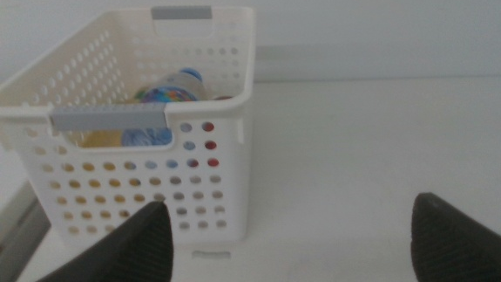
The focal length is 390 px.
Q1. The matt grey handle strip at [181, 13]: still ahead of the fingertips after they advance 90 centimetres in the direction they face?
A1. nope

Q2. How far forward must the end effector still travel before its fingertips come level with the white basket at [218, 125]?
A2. ~5.8 inches

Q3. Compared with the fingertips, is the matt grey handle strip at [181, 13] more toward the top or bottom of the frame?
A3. top

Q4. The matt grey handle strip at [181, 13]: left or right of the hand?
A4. left

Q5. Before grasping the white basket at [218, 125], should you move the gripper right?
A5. nope

